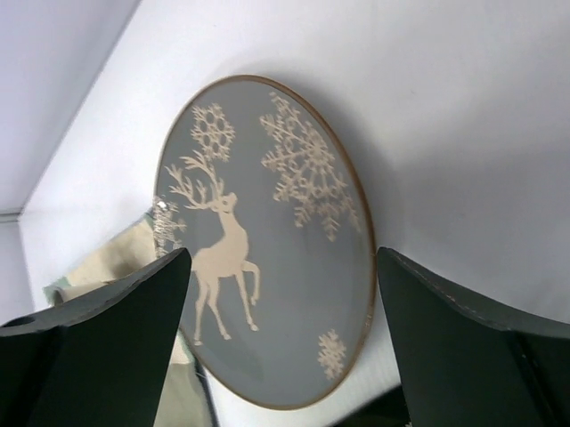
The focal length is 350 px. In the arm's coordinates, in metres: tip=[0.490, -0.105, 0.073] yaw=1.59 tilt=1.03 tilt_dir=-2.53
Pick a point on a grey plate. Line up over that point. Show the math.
Grey plate: at (260, 195)
Going straight down, the gripper lands at: (340, 246)
Gap right in the image: about -0.066 m
Gap up in the image: about 0.025 m
Image right, in the arm's axes = (cos(yaw), sin(yaw)) = (cos(1.59), sin(1.59)) = (-0.019, 1.000)
Image up, in the arm's axes = (-sin(yaw), cos(yaw)) = (-1.000, -0.019)
Move = gap right * image right + gap up * image up = -0.066 * (-0.019, 1.000) + 0.025 * (-1.000, -0.019) = (-0.024, -0.066) m
New position = tip + move = (0.490, -0.105) + (-0.024, -0.066) = (0.466, -0.171) m
Length of the move = sqrt((-0.024)^2 + (-0.066)^2) = 0.070 m
Lined up already (within 0.02 m)? 0.070 >= 0.02, so no
